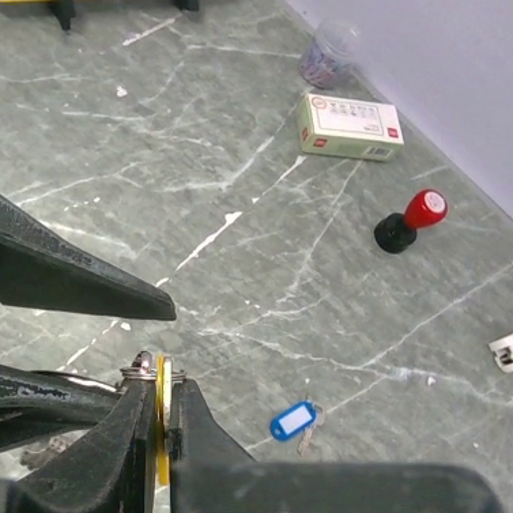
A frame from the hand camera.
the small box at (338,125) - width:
0.062 meters.
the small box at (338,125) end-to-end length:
0.118 meters.
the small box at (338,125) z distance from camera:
0.577 meters.
